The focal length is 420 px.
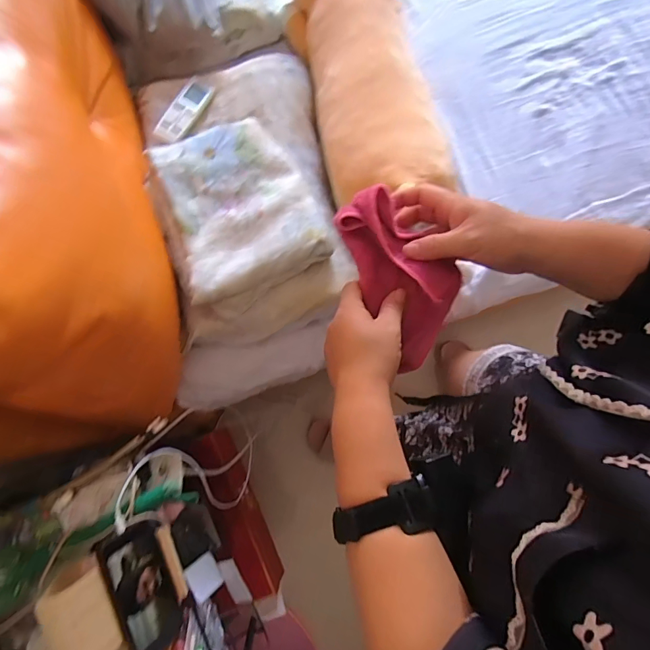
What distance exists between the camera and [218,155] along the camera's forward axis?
2.408ft

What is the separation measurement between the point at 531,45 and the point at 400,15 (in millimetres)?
293

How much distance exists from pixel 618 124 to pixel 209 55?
879 millimetres

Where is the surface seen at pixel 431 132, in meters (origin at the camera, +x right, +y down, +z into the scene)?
(0.183, -0.338, 0.774)

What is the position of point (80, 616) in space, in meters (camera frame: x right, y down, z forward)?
(-0.274, 0.326, 0.431)

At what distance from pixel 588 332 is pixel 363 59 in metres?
0.661

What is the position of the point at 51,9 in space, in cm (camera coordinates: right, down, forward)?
(-40.0, -45.9, 59.4)

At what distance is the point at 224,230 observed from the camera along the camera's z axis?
703 mm

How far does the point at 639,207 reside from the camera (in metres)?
0.914

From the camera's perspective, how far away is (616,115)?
947mm

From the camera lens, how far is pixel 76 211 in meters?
0.443

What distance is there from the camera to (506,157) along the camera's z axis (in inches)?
36.48

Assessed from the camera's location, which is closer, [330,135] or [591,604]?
[591,604]

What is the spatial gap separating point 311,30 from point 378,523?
0.956 metres

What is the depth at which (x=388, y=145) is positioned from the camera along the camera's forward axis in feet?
2.430

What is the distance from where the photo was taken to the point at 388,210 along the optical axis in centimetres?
39.9

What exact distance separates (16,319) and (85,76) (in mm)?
478

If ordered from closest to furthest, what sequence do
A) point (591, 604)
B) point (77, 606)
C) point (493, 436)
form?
point (591, 604) < point (493, 436) < point (77, 606)

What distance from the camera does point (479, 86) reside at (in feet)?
3.185

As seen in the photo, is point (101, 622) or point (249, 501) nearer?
point (101, 622)

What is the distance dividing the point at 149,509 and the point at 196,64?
2.948ft

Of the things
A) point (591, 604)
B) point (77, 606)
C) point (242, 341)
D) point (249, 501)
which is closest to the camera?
point (591, 604)

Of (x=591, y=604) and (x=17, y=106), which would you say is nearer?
(x=591, y=604)
